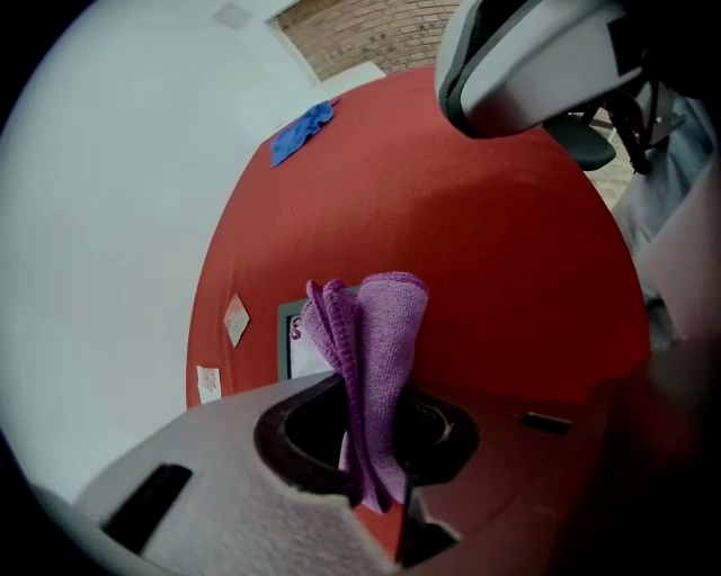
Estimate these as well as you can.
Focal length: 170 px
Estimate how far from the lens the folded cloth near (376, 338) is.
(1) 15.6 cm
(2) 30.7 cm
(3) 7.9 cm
3
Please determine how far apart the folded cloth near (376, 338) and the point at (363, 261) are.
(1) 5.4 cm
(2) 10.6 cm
2
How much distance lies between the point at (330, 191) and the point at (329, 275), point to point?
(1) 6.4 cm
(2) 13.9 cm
2
